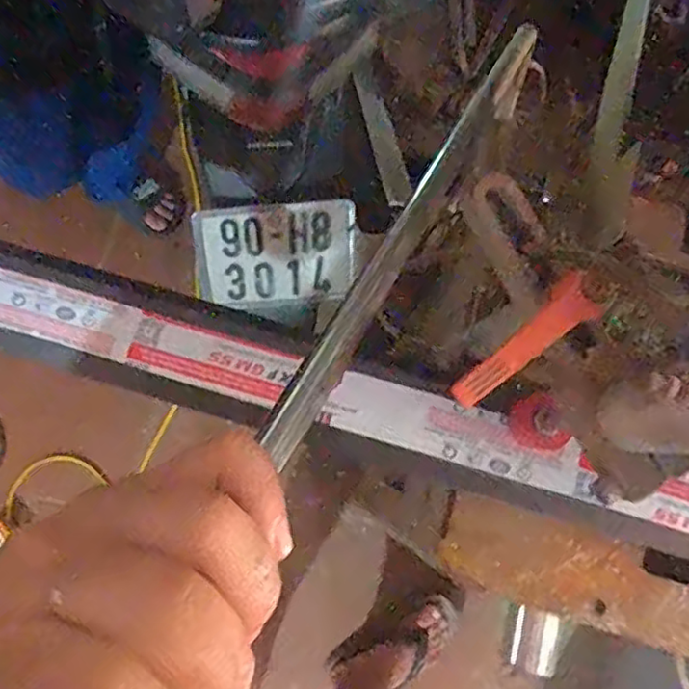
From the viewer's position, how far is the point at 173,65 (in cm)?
66.8

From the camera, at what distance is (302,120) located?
0.697 meters

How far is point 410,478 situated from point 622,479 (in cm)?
19.8

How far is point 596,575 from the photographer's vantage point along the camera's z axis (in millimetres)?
547

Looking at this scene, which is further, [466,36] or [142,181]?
[142,181]

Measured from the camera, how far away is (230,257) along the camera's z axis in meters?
0.802

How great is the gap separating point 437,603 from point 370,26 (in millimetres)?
1054

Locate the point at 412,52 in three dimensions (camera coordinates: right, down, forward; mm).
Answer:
(74, -317, 692)

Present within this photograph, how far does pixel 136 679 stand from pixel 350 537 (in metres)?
1.256

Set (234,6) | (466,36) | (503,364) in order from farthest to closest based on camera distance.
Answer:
(466,36) → (234,6) → (503,364)

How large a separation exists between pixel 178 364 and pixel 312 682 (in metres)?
0.978

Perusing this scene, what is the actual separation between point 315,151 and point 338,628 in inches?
37.90

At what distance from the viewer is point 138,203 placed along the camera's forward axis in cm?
131.1

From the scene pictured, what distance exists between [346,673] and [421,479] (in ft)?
2.903

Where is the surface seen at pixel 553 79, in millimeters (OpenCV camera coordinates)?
(225, -286, 697)

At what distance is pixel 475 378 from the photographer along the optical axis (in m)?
0.305

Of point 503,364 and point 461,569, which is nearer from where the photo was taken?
point 503,364

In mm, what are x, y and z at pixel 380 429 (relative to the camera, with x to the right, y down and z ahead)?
(26, 63, 498)

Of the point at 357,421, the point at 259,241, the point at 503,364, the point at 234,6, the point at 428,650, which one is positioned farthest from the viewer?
the point at 428,650

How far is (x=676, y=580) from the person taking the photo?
0.549 m

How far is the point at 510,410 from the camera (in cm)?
50.1

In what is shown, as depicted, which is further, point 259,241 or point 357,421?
point 259,241

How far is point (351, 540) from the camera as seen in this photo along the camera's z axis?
136.7 centimetres
